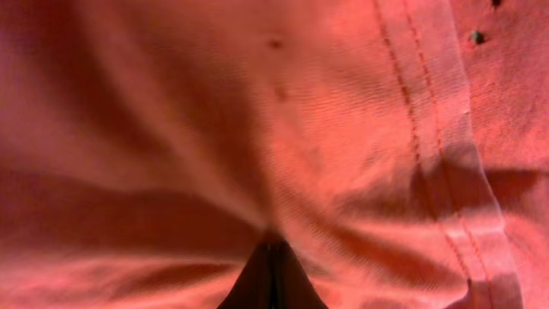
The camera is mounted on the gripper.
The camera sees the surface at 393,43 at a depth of 73 millimeters.
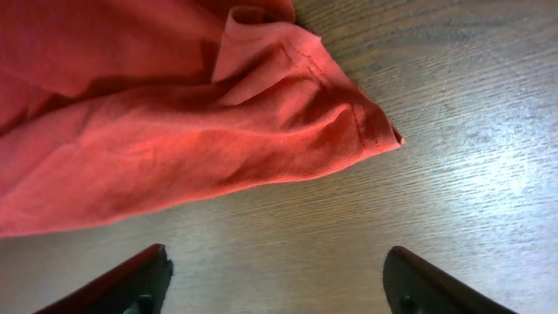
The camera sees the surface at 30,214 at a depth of 239 millimeters.
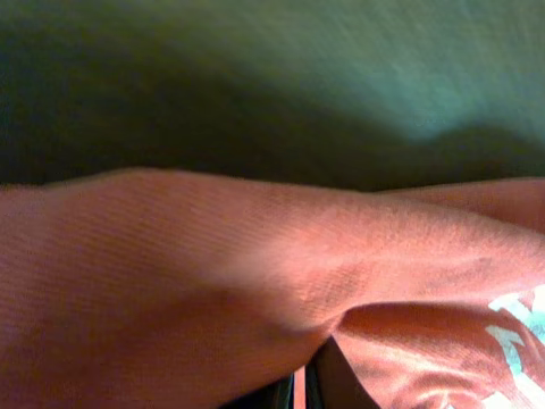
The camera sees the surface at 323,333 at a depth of 81 millimeters.
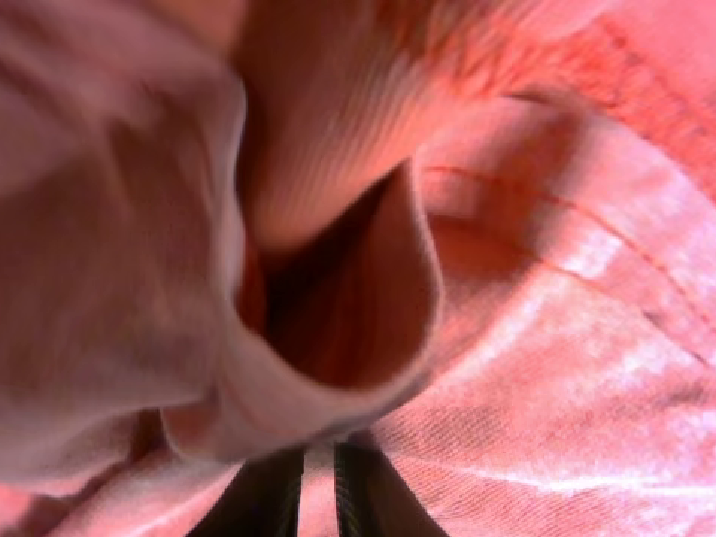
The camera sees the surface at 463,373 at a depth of 85 millimeters.
